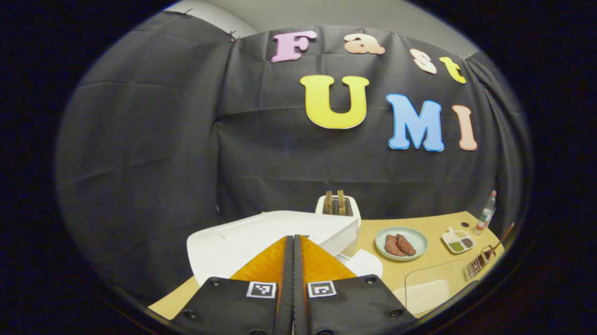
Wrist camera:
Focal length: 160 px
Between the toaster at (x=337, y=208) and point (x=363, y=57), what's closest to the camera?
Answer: the toaster at (x=337, y=208)
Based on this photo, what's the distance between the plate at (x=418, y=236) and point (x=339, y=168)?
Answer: about 505 mm
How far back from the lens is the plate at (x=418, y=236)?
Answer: about 442 mm
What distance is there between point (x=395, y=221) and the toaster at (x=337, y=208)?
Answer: about 409 mm
